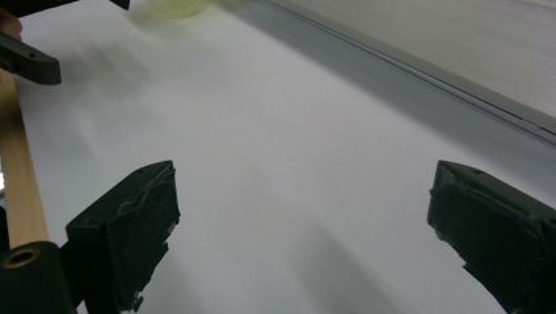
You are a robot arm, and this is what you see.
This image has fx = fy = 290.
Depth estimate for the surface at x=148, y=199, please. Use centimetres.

7.4

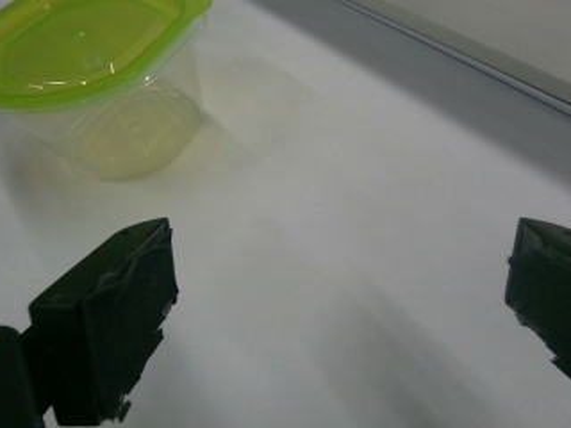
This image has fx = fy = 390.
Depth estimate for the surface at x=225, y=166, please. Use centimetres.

19.8

